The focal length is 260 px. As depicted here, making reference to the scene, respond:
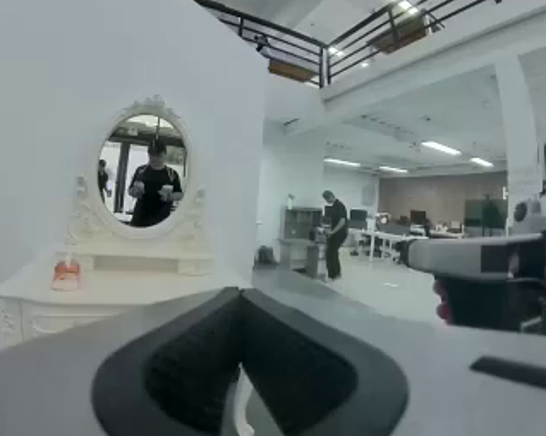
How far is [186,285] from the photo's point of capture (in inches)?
41.34

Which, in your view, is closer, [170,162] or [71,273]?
[71,273]

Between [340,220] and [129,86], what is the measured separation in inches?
166.40

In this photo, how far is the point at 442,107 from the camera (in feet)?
10.584

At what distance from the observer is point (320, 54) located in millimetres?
3607

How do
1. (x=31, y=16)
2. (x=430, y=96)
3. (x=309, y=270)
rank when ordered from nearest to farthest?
(x=31, y=16), (x=430, y=96), (x=309, y=270)

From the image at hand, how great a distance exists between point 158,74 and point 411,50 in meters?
2.597

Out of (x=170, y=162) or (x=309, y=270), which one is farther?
(x=309, y=270)

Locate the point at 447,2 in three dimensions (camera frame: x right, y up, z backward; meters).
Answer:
(2.258, 2.487, -2.213)

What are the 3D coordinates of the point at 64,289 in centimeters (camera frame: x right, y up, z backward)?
(-70.3, -27.9, -73.5)

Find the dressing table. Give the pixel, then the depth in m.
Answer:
(97, 289), 0.829 m

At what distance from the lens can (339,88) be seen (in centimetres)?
332.6

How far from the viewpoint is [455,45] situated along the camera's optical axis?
188.3cm

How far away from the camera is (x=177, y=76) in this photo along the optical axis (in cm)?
115.5

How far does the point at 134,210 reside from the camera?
116.1 centimetres

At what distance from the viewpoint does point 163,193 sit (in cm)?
122.8

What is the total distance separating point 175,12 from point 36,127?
0.979 m

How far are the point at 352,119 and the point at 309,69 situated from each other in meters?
1.097

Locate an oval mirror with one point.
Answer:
(145, 167)
